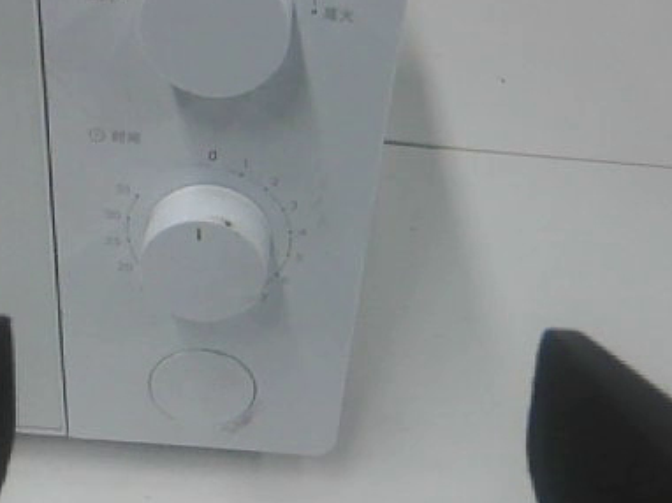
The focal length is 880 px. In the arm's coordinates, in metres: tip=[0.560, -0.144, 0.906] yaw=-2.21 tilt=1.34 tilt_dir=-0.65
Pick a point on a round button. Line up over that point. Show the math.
Round button: pixel (204, 387)
Going straight down, the gripper lands: below the image
Error right in the image: about -0.012 m
Error up in the image: about 0.115 m
Image right, in the arm's axes = (cos(yaw), sin(yaw)) = (cos(-2.21), sin(-2.21)) = (-0.597, -0.803)
Image up, in the arm's axes = (-sin(yaw), cos(yaw)) = (0.803, -0.597)
Move = error right * image right + error up * image up = -0.012 * (-0.597, -0.803) + 0.115 * (0.803, -0.597) = (0.100, -0.059) m
Goal = tip + move = (0.560, -0.144) + (0.100, -0.059) = (0.660, -0.203) m
Distance to move = sqrt(0.100^2 + (-0.059)^2) = 0.116 m
Lined up before moving (within 0.02 m)? 0.116 >= 0.02, so no
